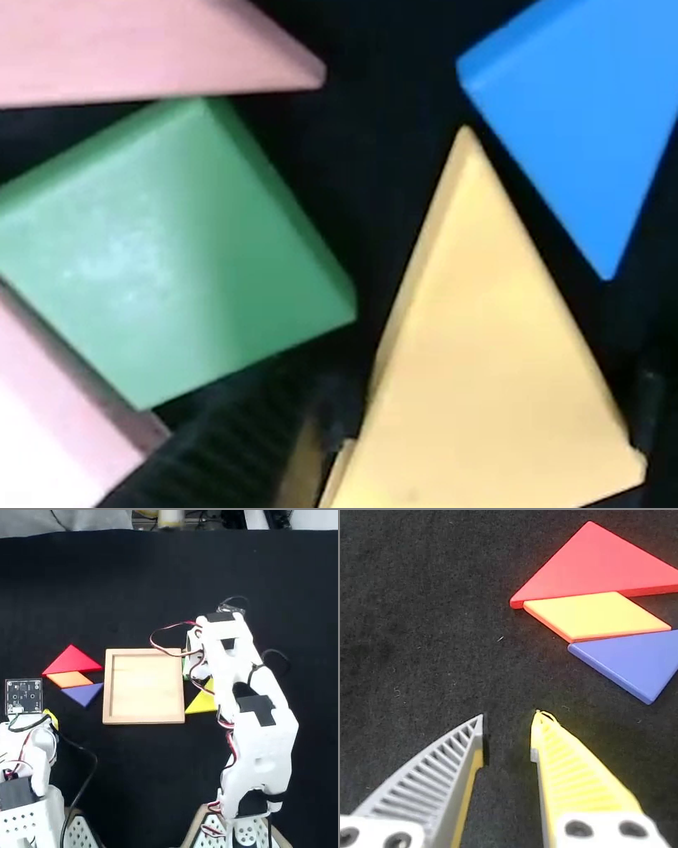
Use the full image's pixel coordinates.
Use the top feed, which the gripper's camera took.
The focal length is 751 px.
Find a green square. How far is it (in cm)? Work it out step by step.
Pixel: (153, 250)
Edges: (79, 144), (231, 373)
Size in pixels = sqrt((231 - 79)**2 + (373 - 144)**2) = 275 px
True size ~ 3.4 cm
Distance from the camera = focal length * true size / size in pixels = 751 * 3.4 / 275 = 9.3 cm
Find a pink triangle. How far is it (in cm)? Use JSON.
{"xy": [80, 27], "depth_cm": 7.3}
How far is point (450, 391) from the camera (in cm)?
10.8
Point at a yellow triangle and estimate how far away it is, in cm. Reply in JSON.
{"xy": [471, 366], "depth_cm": 10.5}
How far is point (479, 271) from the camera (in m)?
0.095
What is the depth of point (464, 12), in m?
0.080
